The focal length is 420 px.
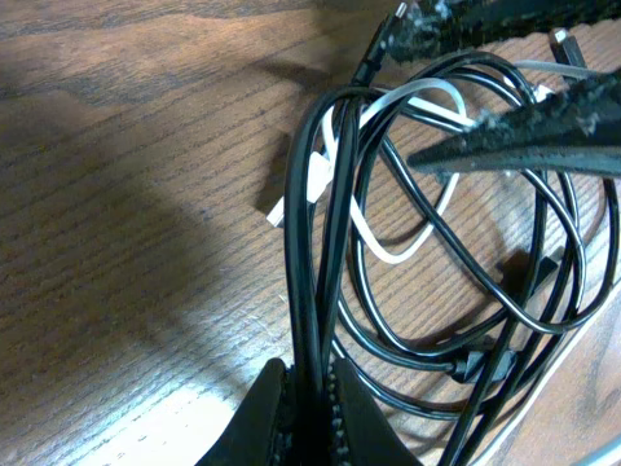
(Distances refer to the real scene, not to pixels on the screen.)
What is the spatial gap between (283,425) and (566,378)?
19.4cm

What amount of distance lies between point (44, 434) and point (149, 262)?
0.050 metres

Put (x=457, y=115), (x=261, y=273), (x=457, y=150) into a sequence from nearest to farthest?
(x=457, y=150) → (x=261, y=273) → (x=457, y=115)

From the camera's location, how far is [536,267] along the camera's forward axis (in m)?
0.193

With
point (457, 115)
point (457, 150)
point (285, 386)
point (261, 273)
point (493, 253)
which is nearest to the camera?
point (285, 386)

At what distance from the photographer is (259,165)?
13.7 cm

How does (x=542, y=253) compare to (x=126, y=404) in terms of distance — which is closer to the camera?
(x=126, y=404)

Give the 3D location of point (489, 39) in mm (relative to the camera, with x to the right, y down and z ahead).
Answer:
(51, -55, 120)

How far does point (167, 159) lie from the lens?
123 mm

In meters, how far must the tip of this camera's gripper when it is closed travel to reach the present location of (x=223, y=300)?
0.045

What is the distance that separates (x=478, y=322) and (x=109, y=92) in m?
0.165

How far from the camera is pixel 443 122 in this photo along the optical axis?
0.524ft

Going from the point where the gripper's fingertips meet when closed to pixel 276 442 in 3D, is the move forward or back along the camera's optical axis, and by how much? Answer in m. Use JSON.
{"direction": "back", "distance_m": 0.026}

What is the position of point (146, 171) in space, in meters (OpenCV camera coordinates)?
(-0.047, -0.018, 0.120)

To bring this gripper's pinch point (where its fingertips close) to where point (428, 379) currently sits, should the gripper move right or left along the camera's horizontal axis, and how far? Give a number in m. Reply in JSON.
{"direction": "right", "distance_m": 0.049}

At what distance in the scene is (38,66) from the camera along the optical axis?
0.355ft

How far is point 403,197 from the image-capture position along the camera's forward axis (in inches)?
6.50

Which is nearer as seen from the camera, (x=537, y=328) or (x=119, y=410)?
(x=119, y=410)

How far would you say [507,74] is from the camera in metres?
0.180

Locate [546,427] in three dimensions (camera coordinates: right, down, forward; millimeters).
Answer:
(116, 95, 204)

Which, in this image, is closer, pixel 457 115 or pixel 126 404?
pixel 126 404

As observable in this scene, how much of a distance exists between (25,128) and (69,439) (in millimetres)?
81

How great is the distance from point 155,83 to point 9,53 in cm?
3.5

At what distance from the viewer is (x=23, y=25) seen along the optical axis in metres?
0.107

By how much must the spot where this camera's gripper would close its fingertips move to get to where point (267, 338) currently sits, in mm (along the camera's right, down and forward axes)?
(-13, 0, 41)

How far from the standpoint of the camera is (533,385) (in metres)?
0.197

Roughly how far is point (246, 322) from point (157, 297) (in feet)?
0.094
